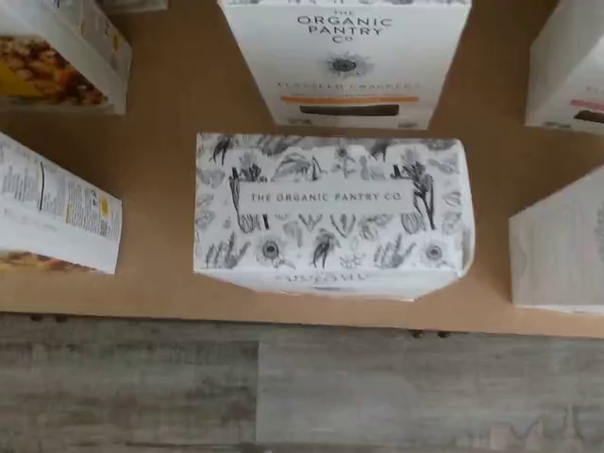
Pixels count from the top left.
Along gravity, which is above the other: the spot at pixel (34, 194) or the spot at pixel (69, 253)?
spot at pixel (34, 194)
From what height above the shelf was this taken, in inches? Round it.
17
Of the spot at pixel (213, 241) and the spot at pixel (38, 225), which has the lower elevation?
spot at pixel (38, 225)
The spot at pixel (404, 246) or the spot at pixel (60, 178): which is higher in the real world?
spot at pixel (404, 246)
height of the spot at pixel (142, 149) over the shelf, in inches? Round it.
0
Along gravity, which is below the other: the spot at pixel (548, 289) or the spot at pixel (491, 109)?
spot at pixel (491, 109)
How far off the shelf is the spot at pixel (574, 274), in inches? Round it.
5
